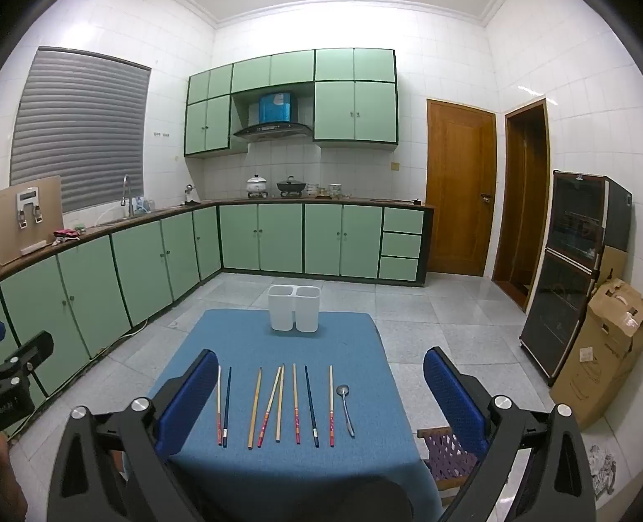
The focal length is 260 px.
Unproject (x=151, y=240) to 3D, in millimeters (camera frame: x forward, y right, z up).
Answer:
(1591, -1268, 171)

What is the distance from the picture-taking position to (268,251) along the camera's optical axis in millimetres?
2545

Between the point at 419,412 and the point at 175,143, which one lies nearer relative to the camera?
the point at 419,412

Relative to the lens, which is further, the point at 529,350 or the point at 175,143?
the point at 175,143

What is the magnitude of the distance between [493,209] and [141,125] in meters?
3.877

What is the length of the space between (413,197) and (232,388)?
2.628m

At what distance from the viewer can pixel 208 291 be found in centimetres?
220.4

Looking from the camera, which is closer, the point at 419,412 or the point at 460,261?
the point at 419,412

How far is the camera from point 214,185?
299.1cm

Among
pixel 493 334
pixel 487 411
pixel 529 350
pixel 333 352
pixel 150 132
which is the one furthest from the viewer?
pixel 150 132

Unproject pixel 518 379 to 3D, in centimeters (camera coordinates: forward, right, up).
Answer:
(102.9, 116.5, -67.2)

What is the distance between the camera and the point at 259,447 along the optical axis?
1.186 ft

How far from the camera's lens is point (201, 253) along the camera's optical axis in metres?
2.287

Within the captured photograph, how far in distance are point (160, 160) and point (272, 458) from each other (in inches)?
110.75

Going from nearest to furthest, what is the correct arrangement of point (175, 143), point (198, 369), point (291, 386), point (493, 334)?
point (198, 369), point (291, 386), point (493, 334), point (175, 143)

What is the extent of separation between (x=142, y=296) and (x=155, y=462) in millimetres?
1959

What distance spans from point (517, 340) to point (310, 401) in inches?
68.59

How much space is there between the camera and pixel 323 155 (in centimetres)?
266.7

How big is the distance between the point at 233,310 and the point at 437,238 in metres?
2.487

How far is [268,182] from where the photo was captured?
2.861 m

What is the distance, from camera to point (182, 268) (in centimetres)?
198.0

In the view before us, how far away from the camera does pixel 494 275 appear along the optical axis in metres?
2.521

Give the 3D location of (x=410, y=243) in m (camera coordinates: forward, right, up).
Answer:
(2.244, 0.821, 0.167)
